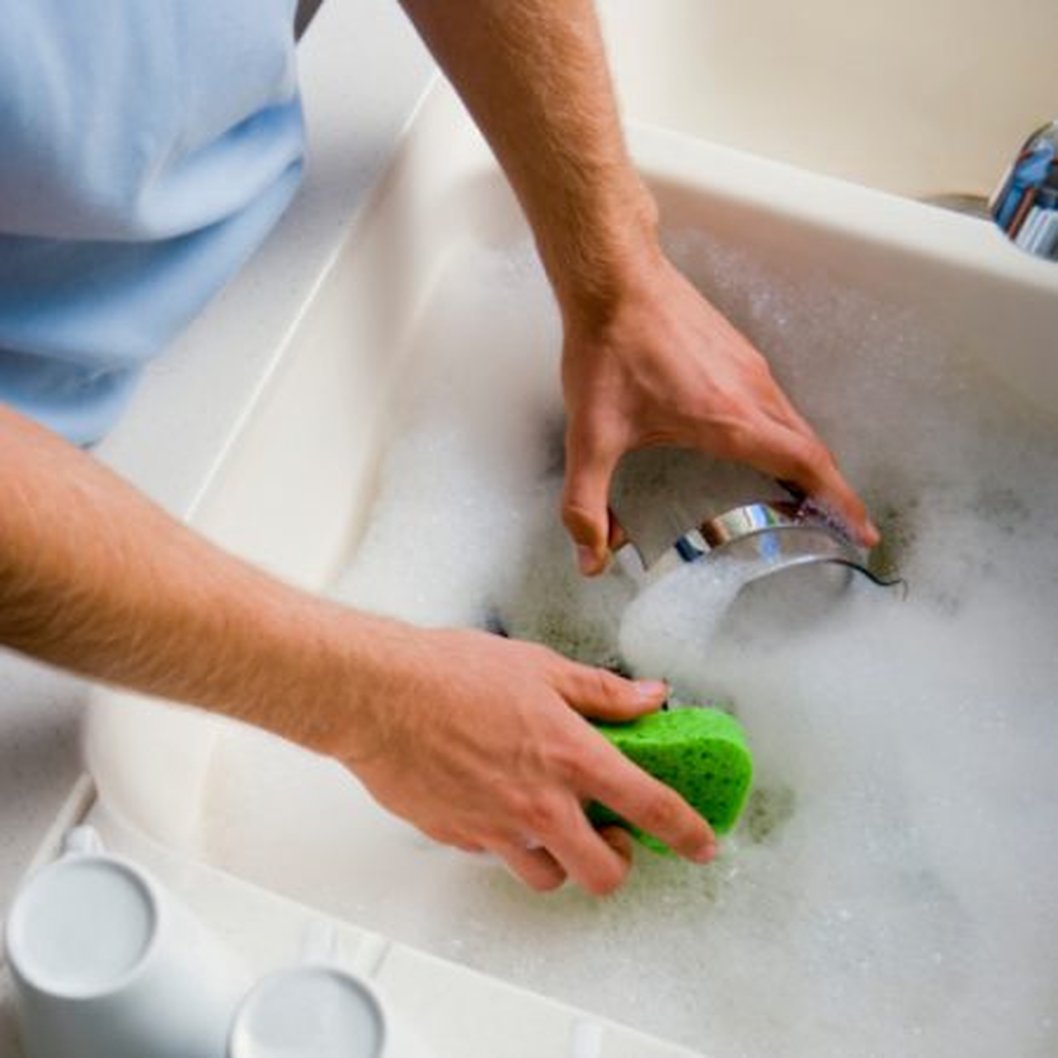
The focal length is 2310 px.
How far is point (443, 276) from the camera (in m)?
1.387
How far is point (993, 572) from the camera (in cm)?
133.4
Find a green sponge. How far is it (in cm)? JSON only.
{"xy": [685, 765], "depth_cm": 114.2}
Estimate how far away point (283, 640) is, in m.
1.026
